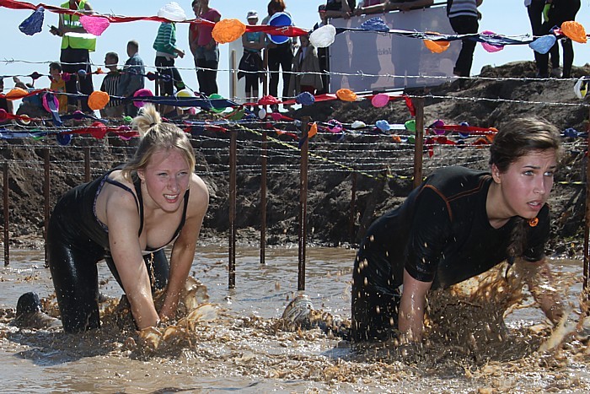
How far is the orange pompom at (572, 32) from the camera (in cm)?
579.3
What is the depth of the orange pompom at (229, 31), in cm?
575.0
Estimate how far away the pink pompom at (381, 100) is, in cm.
773.8
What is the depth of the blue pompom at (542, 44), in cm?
591.0
